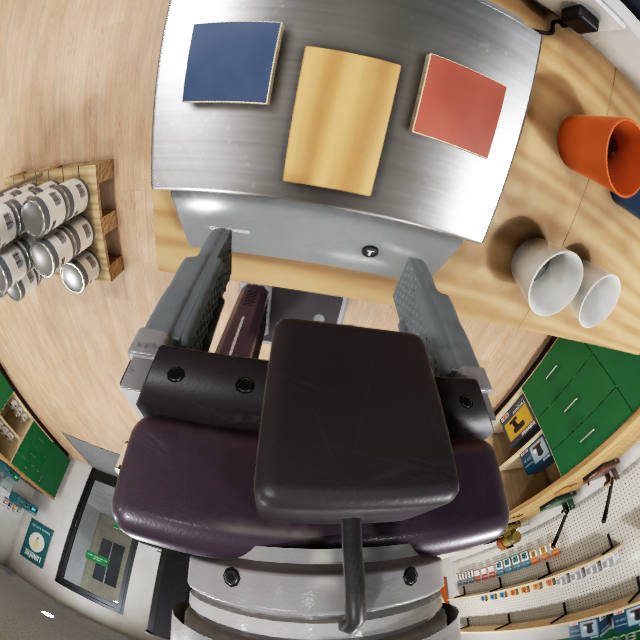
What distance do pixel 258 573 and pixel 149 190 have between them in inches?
57.66

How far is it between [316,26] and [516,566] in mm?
3346

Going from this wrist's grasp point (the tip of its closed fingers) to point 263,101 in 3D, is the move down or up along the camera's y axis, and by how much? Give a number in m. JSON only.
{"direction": "up", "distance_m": 0.130}

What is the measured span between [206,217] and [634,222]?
27.25 inches

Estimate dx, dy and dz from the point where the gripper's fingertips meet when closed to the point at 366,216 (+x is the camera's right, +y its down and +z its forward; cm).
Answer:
(4.4, -6.5, 10.5)

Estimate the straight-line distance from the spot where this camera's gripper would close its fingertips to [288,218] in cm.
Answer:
13.6

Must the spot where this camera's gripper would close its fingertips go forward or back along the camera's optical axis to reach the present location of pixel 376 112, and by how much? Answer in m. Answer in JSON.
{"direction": "forward", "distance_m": 0.020}

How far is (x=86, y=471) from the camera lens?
3313 mm

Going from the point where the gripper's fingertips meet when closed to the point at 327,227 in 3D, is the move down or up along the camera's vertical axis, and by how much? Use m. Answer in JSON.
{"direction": "up", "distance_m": 0.060}

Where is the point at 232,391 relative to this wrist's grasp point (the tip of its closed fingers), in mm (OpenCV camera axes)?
(-20, 47, -89)

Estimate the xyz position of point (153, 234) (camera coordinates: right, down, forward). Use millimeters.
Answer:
(-810, -416, 1242)

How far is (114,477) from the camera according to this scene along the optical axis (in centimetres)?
345.3

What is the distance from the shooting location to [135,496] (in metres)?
0.043

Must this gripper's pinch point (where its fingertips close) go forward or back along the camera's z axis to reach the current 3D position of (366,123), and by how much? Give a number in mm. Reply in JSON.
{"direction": "forward", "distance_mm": 25}

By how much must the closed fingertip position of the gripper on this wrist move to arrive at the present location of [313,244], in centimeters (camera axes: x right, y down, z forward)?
(-0.6, -5.0, 15.0)

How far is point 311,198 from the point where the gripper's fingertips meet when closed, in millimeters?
104

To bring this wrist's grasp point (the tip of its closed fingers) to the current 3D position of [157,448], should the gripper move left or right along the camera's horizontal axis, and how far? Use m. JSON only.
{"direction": "left", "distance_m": 0.033}

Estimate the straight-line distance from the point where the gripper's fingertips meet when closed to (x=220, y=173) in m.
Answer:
0.138

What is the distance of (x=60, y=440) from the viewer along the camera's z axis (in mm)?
2987

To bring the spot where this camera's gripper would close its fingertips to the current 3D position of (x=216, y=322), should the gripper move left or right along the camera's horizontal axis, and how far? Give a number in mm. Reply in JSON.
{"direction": "left", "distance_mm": 45}
